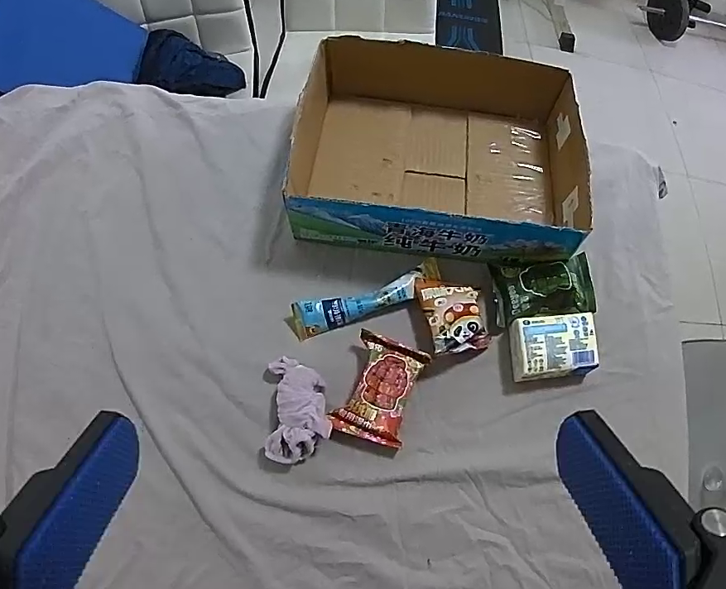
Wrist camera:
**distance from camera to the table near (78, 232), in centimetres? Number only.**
56.0

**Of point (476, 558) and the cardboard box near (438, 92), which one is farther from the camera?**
cardboard box near (438, 92)

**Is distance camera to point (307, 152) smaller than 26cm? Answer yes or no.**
No.

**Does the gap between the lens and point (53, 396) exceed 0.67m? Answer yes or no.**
No.

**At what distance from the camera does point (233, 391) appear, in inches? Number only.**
19.6

